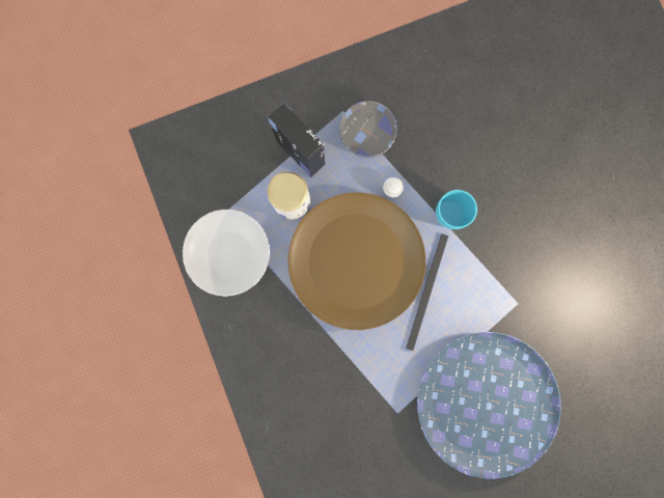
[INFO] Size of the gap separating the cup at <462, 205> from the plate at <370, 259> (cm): 4
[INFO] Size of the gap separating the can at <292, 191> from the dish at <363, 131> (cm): 12
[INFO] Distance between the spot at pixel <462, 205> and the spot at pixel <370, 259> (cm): 21
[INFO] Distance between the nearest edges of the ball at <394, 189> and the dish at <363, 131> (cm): 5
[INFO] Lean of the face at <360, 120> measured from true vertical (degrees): 90
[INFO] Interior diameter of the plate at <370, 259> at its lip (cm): 27
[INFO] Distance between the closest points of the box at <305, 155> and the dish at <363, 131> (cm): 5
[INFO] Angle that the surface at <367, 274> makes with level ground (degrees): 0
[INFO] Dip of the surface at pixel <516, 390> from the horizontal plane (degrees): 0
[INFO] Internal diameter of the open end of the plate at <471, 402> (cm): 27
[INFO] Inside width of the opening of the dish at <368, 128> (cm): 11
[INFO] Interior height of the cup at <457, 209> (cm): 6
